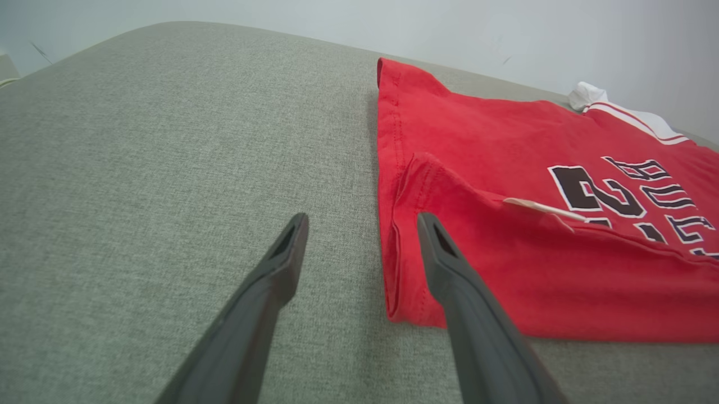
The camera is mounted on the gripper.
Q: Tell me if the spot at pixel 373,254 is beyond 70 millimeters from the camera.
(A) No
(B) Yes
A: B
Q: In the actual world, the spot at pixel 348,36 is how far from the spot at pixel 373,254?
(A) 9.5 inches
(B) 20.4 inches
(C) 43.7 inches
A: B
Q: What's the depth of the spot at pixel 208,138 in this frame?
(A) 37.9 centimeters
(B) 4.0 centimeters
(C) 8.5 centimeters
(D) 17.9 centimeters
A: D
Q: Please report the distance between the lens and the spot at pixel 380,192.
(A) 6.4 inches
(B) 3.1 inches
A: A
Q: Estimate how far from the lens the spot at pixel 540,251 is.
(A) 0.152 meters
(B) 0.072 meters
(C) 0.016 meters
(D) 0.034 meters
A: A
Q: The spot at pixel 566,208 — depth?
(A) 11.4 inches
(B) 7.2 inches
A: B
